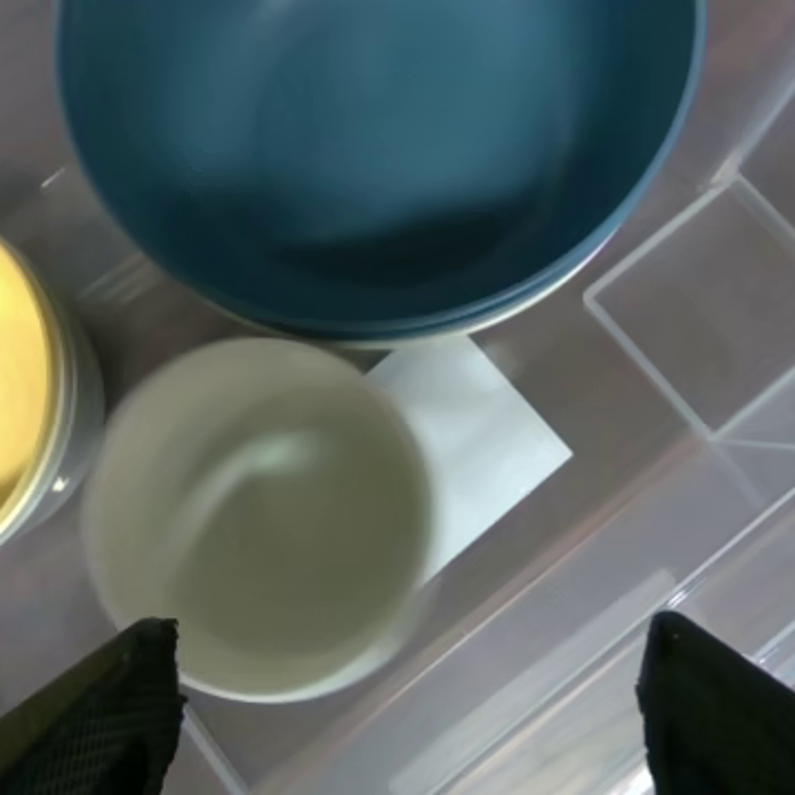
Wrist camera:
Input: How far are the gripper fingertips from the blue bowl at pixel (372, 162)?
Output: The fingertips are 19.0 cm from the blue bowl at pixel (372, 162).
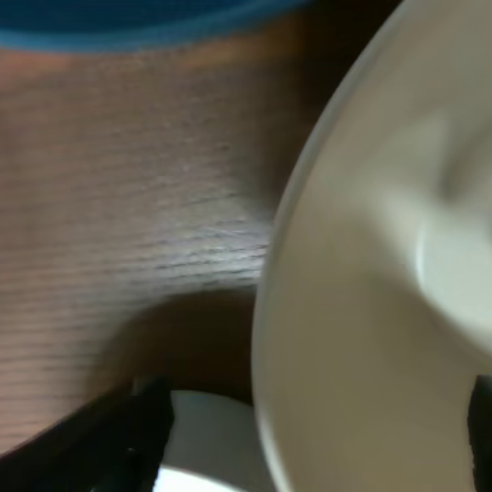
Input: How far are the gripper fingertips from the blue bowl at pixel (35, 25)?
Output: The fingertips are 12.4 cm from the blue bowl at pixel (35, 25).
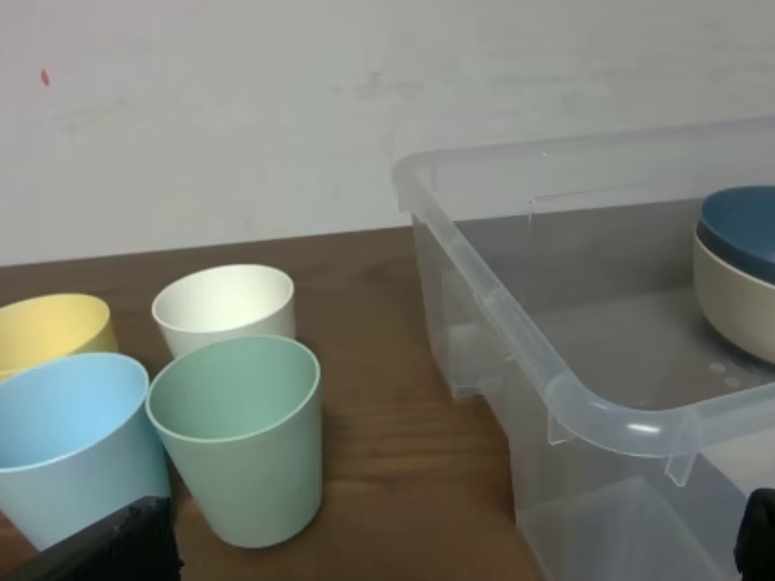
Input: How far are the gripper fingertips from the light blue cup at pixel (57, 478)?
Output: The fingertips are 21.0 cm from the light blue cup at pixel (57, 478).
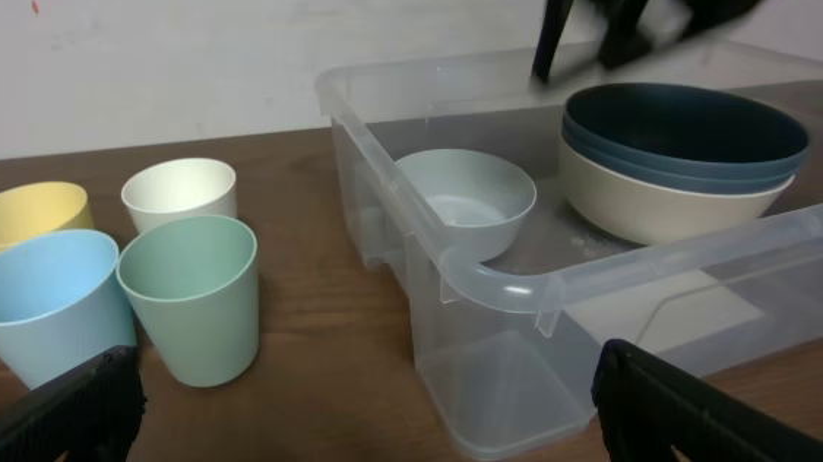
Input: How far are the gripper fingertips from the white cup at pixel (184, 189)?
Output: The fingertips are 30.3 cm from the white cup at pixel (184, 189).
